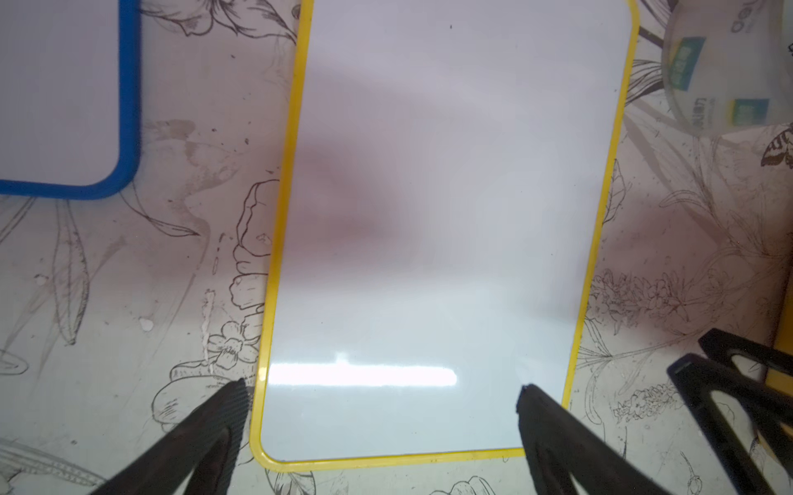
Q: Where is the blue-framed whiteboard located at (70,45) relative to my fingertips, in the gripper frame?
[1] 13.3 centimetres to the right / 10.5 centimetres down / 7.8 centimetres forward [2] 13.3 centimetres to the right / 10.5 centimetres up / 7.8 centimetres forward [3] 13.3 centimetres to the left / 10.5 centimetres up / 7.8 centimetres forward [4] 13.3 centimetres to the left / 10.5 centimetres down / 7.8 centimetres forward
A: 3
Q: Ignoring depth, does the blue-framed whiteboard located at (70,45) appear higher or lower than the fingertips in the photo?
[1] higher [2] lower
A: 1
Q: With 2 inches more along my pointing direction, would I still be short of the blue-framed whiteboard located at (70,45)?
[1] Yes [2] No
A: 1
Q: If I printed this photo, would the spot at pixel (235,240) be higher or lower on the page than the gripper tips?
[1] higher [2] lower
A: 1
